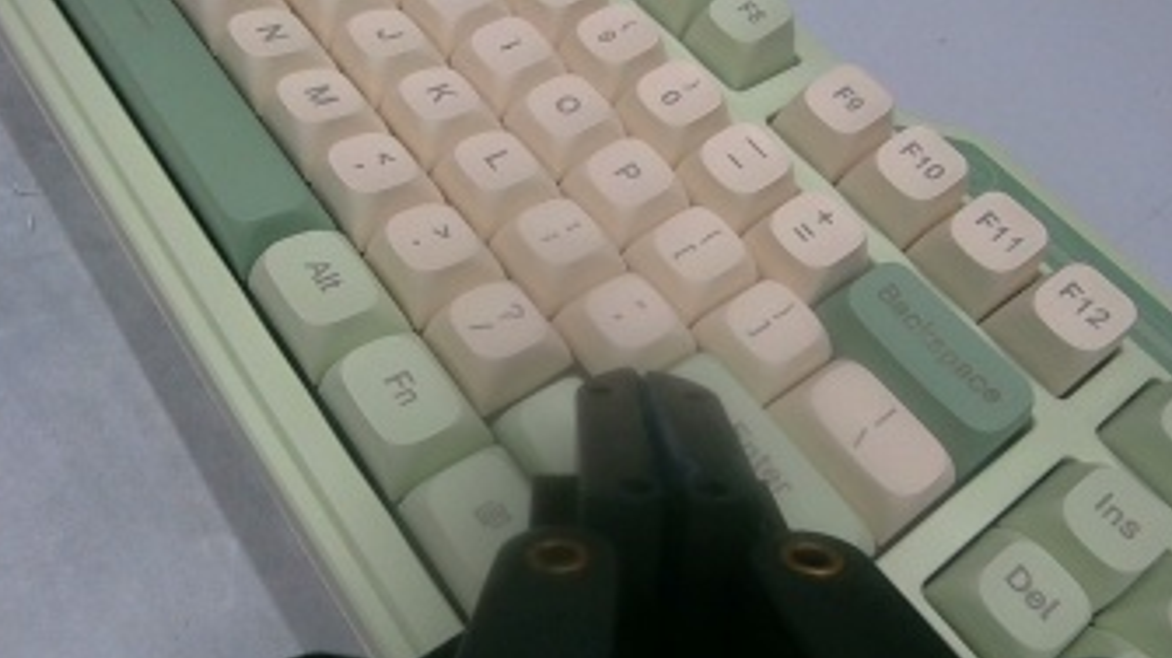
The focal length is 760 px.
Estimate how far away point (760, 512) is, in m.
0.077
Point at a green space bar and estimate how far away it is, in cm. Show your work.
Location: (253, 204)
Edge pixels: (151, 140), (232, 86)
Span in pixels = √((232 − 151)² + (140 − 86)²) = 97 px
True span ≈ 1.7 cm
Depth = focal length × true span ÷ span in pixels = 760 × 1.7 ÷ 97 = 13.3 cm
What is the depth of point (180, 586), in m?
0.120
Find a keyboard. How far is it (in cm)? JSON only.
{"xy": [460, 201], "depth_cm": 13.3}
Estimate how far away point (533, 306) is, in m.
0.126
